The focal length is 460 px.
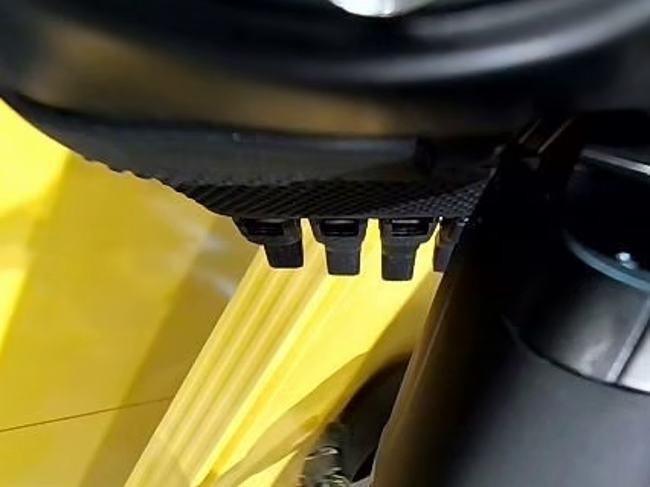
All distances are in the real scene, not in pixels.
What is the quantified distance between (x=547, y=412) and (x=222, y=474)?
0.953ft

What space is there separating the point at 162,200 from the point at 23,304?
0.637ft

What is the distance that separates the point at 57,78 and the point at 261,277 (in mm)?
202

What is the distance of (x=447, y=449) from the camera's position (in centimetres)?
6.0

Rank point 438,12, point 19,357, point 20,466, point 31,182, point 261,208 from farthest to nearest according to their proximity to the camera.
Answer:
point 20,466
point 19,357
point 31,182
point 261,208
point 438,12

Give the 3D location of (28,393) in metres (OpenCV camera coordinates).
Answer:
(-0.389, 0.200, 0.635)

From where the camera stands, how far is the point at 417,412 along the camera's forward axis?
0.066 metres

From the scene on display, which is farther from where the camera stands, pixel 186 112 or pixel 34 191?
pixel 34 191

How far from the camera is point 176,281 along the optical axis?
28.32 inches

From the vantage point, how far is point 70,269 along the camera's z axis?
1.905ft

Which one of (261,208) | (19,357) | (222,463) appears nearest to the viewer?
(261,208)

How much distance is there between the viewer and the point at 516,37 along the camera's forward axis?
4.4 cm

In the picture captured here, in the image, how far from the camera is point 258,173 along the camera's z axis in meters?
0.065

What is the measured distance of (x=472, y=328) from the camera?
0.057m

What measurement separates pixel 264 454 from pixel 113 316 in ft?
1.416

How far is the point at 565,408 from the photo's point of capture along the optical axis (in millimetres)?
50

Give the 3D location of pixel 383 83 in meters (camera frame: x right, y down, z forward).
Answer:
(0.006, -0.016, 0.049)

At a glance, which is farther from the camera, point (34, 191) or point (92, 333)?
point (92, 333)

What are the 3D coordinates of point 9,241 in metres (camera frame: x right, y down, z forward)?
(-0.318, 0.002, 0.513)

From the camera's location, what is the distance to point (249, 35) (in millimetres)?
49

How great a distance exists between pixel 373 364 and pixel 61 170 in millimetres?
377

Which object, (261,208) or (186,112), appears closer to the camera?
(186,112)

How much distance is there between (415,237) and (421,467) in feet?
0.265
